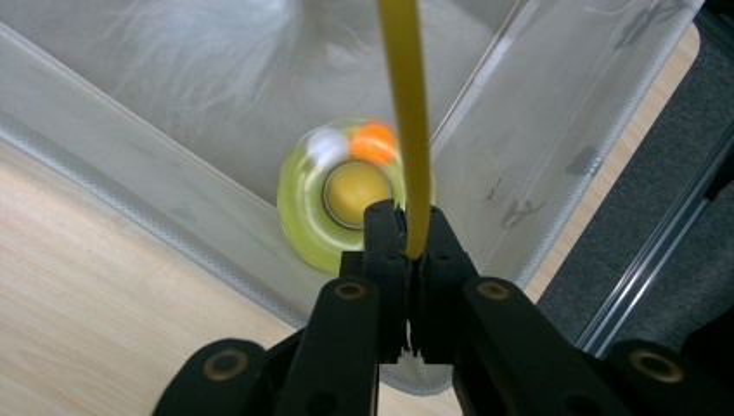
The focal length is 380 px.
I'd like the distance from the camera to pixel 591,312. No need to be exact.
I'd say 1.05m.
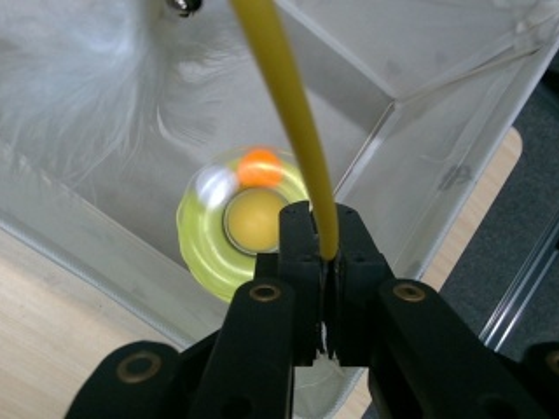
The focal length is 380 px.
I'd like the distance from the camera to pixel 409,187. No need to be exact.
I'd say 0.27m.
